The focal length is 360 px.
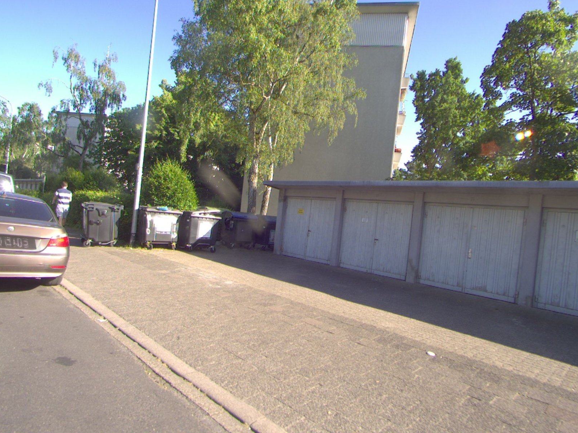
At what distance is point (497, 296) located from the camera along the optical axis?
867 cm

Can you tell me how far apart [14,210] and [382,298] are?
6831 mm

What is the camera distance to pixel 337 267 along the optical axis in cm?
1203

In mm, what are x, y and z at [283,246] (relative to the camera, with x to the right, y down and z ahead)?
(-211, 1159, 14089)

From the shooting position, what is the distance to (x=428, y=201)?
10005 mm

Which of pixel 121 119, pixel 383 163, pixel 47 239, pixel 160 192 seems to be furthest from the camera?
pixel 121 119

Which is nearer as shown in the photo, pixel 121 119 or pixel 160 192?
pixel 160 192

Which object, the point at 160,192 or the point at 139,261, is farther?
the point at 160,192

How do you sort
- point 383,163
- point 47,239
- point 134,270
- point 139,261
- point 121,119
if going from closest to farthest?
point 47,239 → point 134,270 → point 139,261 → point 383,163 → point 121,119

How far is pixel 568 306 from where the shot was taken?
769cm

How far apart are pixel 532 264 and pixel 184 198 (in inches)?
409

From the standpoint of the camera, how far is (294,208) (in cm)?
1380

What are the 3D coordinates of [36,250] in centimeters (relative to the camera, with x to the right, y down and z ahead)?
(-370, 48, 531)

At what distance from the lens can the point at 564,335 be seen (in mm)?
6054

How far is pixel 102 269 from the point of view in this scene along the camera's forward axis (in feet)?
26.1

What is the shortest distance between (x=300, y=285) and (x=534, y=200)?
5770 millimetres

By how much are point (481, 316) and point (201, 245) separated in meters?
8.53

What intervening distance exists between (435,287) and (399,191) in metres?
2.84

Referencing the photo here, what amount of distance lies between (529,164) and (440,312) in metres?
8.34

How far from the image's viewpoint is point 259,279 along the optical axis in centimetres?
830

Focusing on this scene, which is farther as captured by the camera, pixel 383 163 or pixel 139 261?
pixel 383 163

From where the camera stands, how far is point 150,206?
12156mm

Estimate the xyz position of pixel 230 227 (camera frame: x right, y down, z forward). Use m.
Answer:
(-2.34, 0.43, 14.30)
